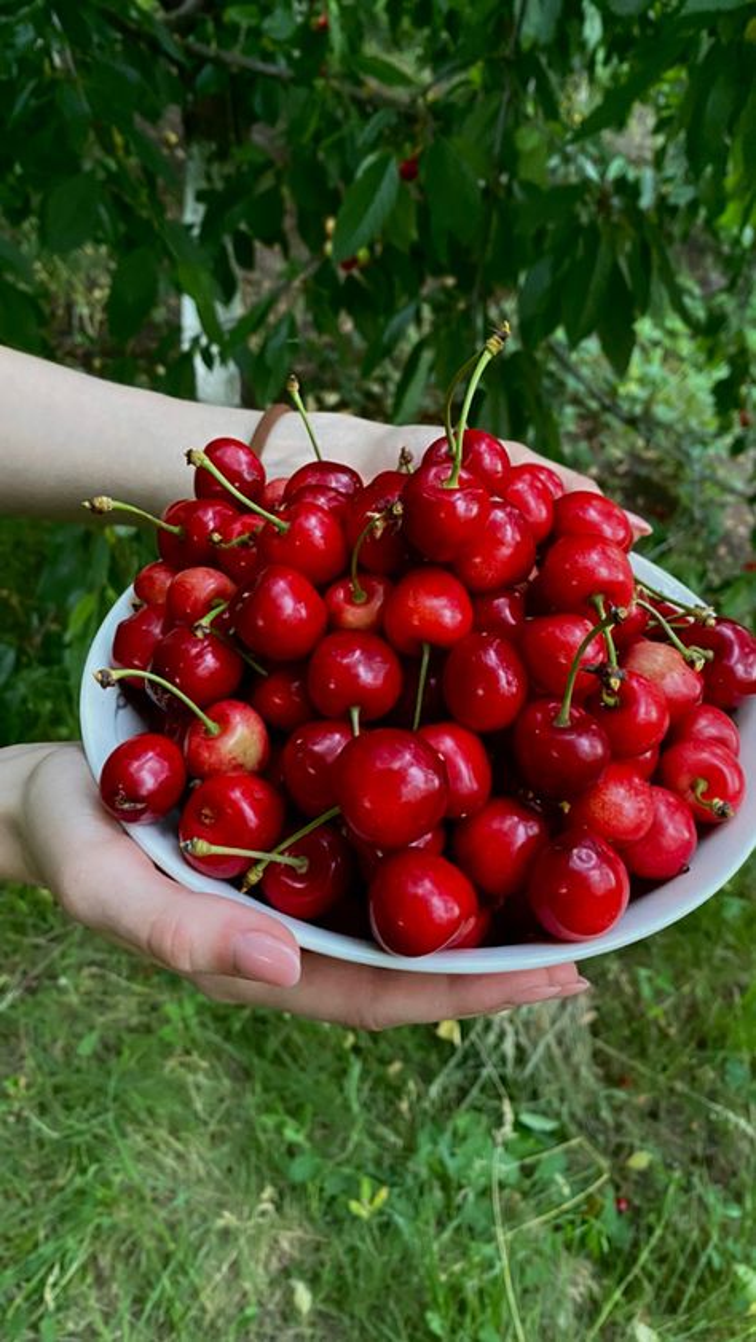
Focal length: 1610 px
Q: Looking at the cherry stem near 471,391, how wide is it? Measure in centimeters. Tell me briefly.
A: It's about 0.2 centimetres across.
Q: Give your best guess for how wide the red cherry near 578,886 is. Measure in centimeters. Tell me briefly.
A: About 2.5 centimetres, judging by the image.
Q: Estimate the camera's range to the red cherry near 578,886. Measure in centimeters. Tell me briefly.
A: 35.3 centimetres.
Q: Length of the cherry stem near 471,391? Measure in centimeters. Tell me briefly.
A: It measures roughly 4.2 centimetres.
